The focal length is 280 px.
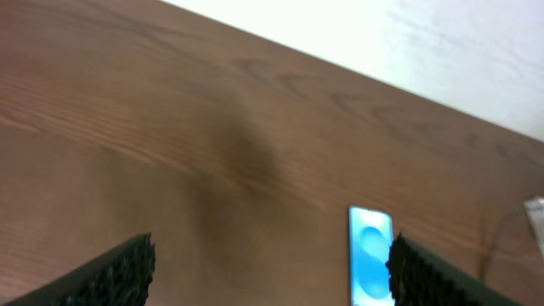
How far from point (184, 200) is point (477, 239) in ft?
1.673

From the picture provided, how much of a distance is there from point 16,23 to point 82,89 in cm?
16.4

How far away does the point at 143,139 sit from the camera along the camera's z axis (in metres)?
0.402

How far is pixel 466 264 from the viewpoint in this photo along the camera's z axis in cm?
45.8

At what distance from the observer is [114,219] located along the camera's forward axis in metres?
0.341

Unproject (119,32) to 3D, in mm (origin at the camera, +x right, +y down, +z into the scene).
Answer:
(-275, -214, 486)

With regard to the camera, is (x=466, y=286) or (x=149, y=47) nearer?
(x=466, y=286)

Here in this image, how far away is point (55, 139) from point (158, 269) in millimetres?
224

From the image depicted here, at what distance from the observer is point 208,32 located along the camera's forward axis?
0.549m

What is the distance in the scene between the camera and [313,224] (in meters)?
0.414

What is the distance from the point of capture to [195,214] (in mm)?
372

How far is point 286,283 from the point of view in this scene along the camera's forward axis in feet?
1.189

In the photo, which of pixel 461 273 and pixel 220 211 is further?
pixel 220 211

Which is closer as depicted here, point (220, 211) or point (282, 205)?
point (220, 211)

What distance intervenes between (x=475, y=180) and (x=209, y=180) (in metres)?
0.537

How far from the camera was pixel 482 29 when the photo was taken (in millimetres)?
504

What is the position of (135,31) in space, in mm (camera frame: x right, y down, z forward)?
(-252, -223, 498)
